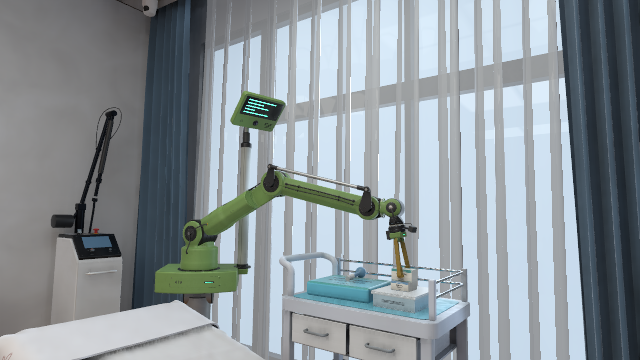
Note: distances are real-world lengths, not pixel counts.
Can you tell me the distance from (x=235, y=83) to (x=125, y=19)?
3.562 ft

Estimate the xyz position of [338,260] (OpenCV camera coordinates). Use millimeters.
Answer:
(93, 406, 1966)

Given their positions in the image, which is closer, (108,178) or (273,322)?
(108,178)

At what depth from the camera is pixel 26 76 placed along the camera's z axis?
7.998 ft

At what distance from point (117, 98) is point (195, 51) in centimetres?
72.3

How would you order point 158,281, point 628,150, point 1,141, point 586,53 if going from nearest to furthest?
point 628,150
point 586,53
point 158,281
point 1,141

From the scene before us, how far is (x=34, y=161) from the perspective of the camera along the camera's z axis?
2.454m

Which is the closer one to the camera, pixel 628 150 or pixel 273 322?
pixel 628 150

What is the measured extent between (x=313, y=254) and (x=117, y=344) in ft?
3.039

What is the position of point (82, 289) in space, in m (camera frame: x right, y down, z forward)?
(-1.391, 0.641, 2.286)

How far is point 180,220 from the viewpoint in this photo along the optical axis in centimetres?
262.3

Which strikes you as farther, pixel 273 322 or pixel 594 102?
pixel 273 322

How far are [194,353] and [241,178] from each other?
0.965m

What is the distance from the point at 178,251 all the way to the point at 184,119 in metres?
0.902

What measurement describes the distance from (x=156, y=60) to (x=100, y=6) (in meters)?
0.515

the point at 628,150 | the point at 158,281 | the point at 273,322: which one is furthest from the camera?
the point at 273,322

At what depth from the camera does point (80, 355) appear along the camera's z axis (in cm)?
113.5

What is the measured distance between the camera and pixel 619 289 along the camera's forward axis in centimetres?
128.1

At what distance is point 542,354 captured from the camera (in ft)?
6.936

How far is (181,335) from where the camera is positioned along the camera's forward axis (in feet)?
4.561

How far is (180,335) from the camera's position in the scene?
138.9cm

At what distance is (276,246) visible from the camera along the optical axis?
10.830 feet

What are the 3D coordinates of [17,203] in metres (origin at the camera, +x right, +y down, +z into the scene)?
(-1.840, 0.143, 2.374)
